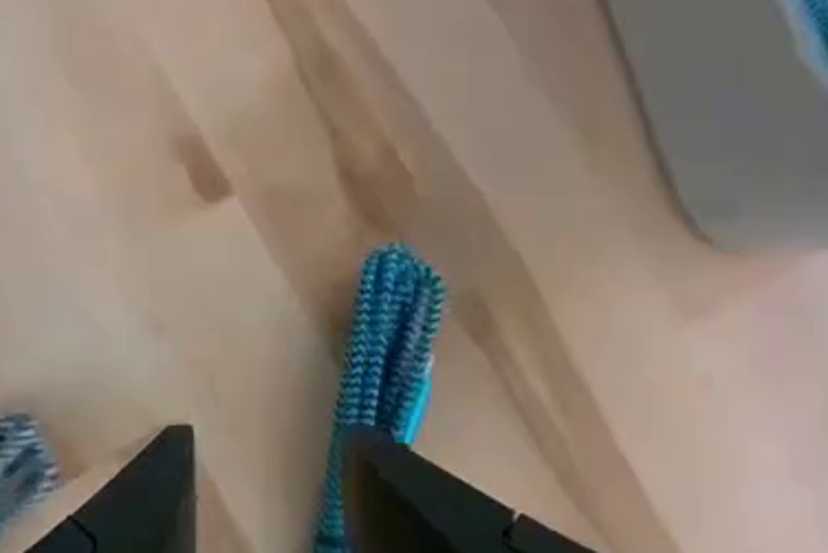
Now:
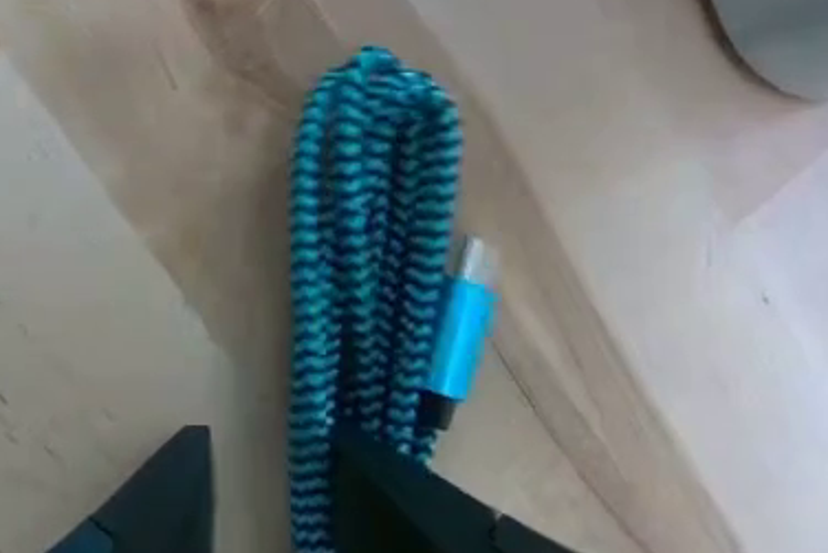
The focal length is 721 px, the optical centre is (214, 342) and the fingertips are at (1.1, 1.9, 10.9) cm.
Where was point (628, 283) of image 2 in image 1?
[601, 357]
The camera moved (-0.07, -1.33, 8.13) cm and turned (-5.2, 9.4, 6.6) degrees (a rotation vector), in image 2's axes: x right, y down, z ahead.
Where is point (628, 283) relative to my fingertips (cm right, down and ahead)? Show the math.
In image 1: (601, 357)
Lens distortion: small
Corrected for the turn = (601, 357) rotated by (5.2, -9.4, -6.6) degrees = (457, 257)
Disparity in x = 457 - 628 = -171 px
Pixels from centre = 457 - 214 = 243 px
Depth = (focal length × move right - pixels from centre × move ahead) / disparity = (721 × (-0.07) - 243 × 8.13) / (-171) = (-50.47 - 1975.59) / (-171) = -2026.06 / (-171) = 11.8 cm
Right of the camera = (x - centre x) × depth / focal length = (628 - 214) × 11.8 / 721 = 6.8 cm
Down from the camera = (y - centre y) × depth / focal length = (283 - 342) × 11.8 / 721 = -1.0 cm
From the fingertips = (right, down, depth) - fingertips = (6.8, -1.0, 11.8) - (1.1, 1.9, 10.9) = (5.7, -2.9, 0.9) cm
Is that point where the fingertips would close? no
